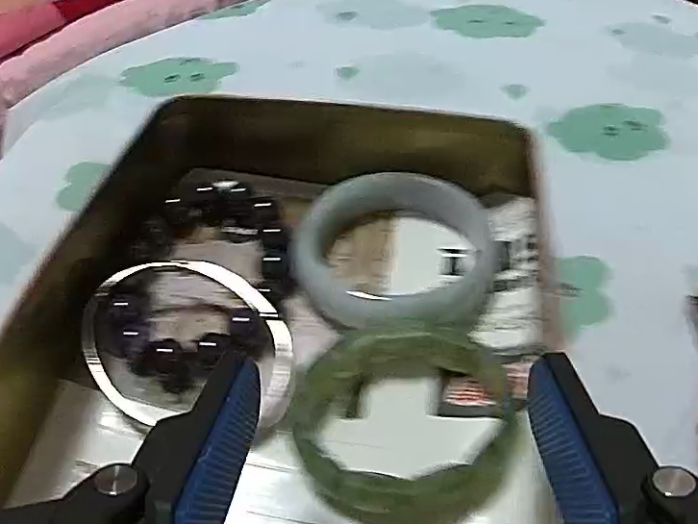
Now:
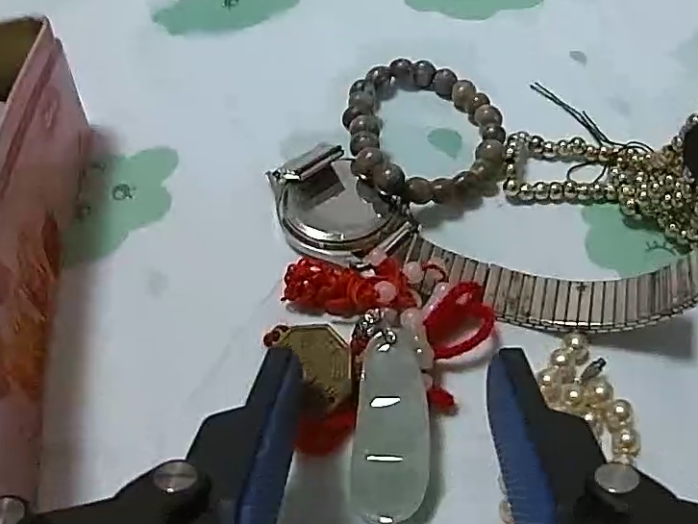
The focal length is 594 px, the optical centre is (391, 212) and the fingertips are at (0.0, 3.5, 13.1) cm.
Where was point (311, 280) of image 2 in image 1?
out of view
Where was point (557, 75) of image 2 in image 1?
out of view
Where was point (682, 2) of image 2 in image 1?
out of view
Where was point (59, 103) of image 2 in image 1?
[538, 206]
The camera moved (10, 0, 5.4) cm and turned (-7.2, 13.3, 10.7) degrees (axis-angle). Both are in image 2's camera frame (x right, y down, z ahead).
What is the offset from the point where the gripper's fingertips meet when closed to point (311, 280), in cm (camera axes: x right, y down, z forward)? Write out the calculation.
Same point in image 1: out of view, so can't triangulate
Estimated depth ≈ 14.5 cm
Right of the camera = (x − centre x) × depth ÷ focal length = (311 − 391) × 14.5 ÷ 594 = -2.0 cm
Down from the camera = (y − centre y) × depth ÷ focal length = (280 − 212) × 14.5 ÷ 594 = 1.7 cm
From the fingertips = (right, down, depth) − fingertips = (-2.0, 1.7, 14.5) − (0.0, 3.5, 13.1) = (-2.0, -1.8, 1.4) cm
Between the fingers? no
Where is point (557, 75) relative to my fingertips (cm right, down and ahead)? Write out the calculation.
Same point in image 1: out of view, so can't triangulate
Estimated depth ≈ 21.3 cm
Right of the camera ≈ 6.2 cm
Down from the camera ≈ -5.1 cm
From the fingertips = (right, down, depth) − fingertips = (6.2, -5.1, 21.3) − (0.0, 3.5, 13.1) = (6.2, -8.6, 8.2) cm
Between the fingers? no
